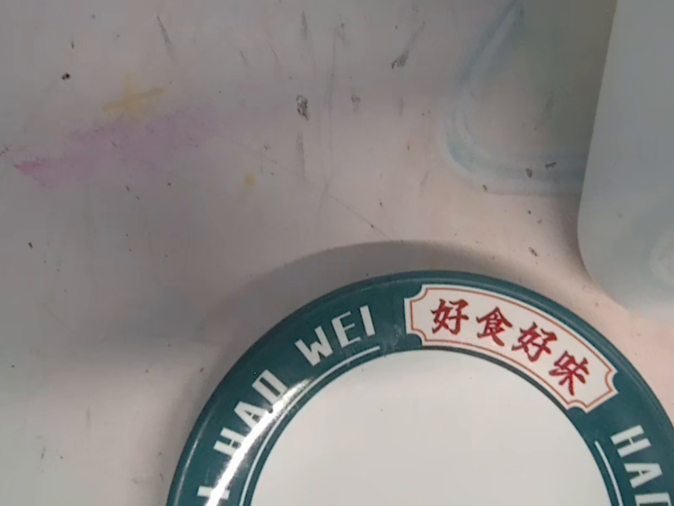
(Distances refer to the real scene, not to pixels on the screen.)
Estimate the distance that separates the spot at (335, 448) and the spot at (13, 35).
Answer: roughly 194 mm
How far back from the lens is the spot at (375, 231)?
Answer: roughly 213 mm
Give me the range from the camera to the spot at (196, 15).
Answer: roughly 233 mm
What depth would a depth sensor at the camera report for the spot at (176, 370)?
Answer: roughly 206 mm
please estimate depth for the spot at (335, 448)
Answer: roughly 192 mm
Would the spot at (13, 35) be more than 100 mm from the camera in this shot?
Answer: yes
